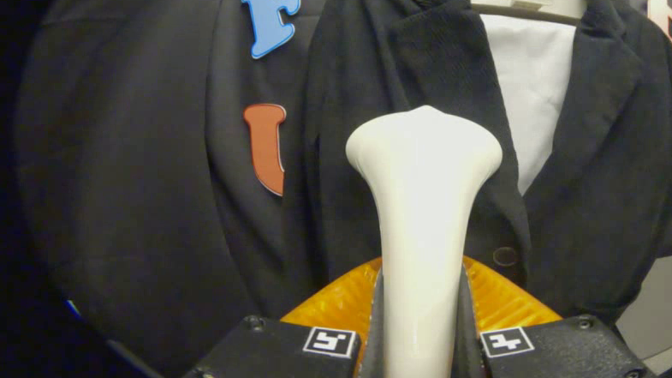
**Question:** Calculate the distance from the point at <603, 241> to the white inner panel near <533, 85>. (Unit: inches) A rough figure will do. Say it as you would aloud.
**Answer:** Seven inches

**Question:** What depth does the camera see the point at <314, 285> at (inches)? A rough figure will do. Say it as you would aloud.
**Answer:** Eleven inches

**Question:** How distant is the point at <314, 285> from the point at <271, 38> (inches)? A rough figure will do. Say it as you would aloud.
**Answer:** Twenty-nine inches

**Question:** Which object has the greater depth, the point at <269, 149> or the white inner panel near <533, 85>?
**Answer:** The point at <269, 149>

**Question:** What's nearer the camera in this picture, the point at <357, 3> or the point at <271, 38>?
**Answer:** The point at <357, 3>

**Question:** Work out how far the point at <603, 241> is from the camera's viewpoint. (Unit: inches) A rough figure will do. Say it as you would aloud.
**Answer:** Six inches

**Question:** Depth reading at the point at <626, 35> (inches)? A rough figure will do. Say it as you would aloud.
**Answer:** Four inches

